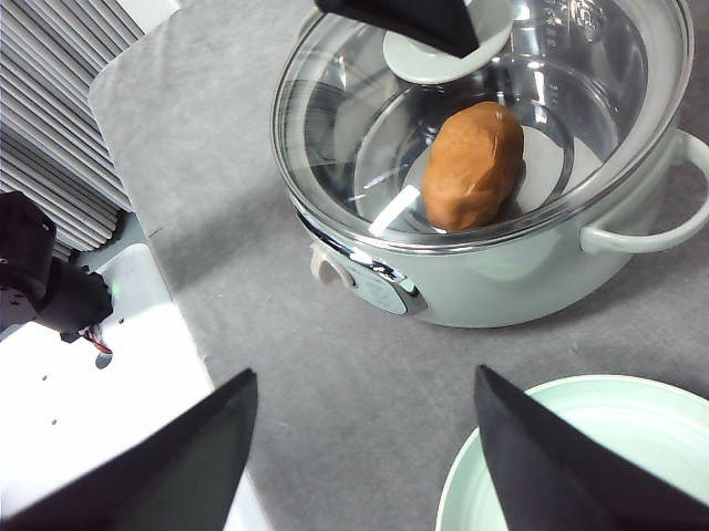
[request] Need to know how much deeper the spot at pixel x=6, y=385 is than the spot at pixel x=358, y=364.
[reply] Around 0.111 m.
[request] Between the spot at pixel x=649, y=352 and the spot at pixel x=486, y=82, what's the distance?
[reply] Around 0.229 m.
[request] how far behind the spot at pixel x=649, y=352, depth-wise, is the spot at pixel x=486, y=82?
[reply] Around 0.069 m.
